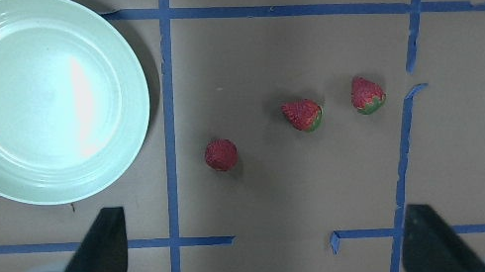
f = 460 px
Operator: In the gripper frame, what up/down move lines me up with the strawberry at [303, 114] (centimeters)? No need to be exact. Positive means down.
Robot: 3
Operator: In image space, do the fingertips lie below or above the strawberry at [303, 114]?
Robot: below
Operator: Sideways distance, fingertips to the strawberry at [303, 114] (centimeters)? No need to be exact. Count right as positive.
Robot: 5
